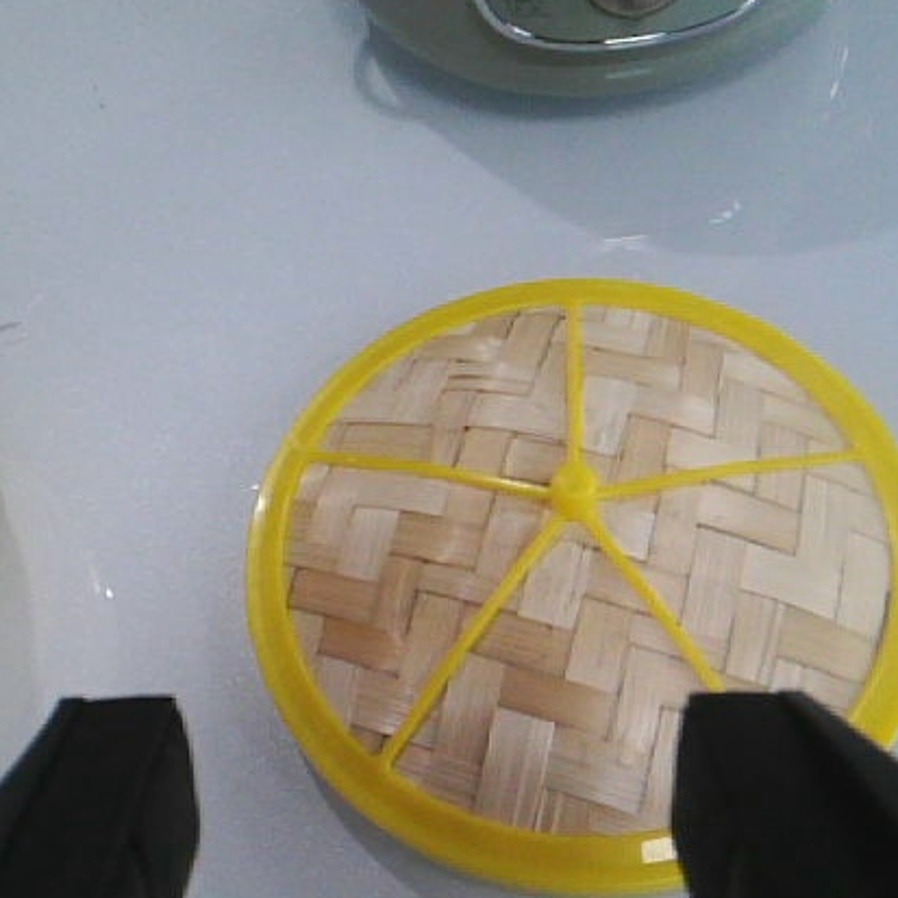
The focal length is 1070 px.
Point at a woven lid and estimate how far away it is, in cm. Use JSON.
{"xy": [579, 503], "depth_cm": 33.4}
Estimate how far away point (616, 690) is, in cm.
31.2
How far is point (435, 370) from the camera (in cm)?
38.4
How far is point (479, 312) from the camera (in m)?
0.404
